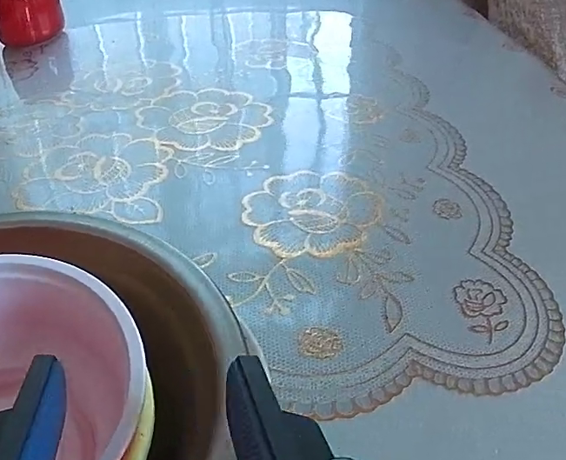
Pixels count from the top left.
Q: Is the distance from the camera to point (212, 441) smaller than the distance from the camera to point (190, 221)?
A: Yes.
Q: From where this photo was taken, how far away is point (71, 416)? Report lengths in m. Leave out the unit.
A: 0.183
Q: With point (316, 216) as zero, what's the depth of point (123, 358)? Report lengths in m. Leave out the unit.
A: -0.181
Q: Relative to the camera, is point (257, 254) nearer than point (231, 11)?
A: Yes.
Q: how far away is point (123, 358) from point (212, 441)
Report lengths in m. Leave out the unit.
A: 0.038
